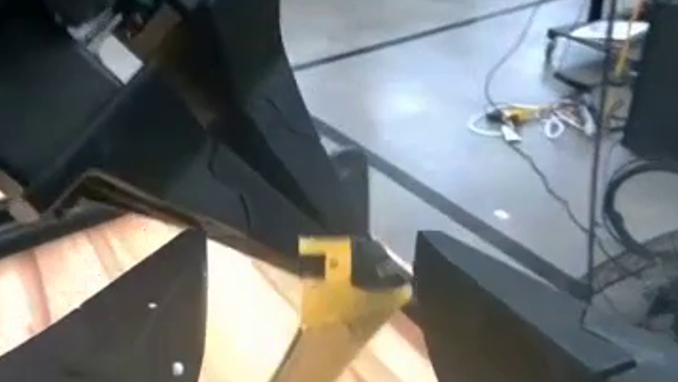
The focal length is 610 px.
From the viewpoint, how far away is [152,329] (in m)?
0.07

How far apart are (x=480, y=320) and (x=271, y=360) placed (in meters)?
0.37

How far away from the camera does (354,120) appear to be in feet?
8.50

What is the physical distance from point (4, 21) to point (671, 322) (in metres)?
1.29

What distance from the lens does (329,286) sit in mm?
116

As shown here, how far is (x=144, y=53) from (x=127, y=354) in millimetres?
81

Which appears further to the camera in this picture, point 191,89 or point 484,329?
point 191,89

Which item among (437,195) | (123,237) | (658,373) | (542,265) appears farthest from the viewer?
(437,195)

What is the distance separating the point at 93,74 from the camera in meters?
0.10

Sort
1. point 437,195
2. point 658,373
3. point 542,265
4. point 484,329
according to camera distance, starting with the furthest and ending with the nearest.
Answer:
1. point 437,195
2. point 542,265
3. point 484,329
4. point 658,373

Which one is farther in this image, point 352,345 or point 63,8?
point 352,345

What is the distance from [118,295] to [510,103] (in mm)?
2765

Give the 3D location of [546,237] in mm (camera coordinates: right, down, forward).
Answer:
(612, 134, 1928)

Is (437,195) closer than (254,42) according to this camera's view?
No

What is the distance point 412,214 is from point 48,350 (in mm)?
1986

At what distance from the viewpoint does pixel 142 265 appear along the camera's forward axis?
86 millimetres

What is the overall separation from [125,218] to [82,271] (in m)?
0.08

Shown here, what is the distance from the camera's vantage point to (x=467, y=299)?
0.09 m

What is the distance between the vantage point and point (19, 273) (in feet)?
1.66

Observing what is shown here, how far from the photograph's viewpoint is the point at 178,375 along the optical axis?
8.0 cm

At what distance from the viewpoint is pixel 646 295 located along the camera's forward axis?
1.19 metres

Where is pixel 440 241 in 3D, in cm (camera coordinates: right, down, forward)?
(1.6, 0.8, 10.2)

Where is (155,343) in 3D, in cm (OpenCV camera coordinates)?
(-2.1, 1.7, 6.8)
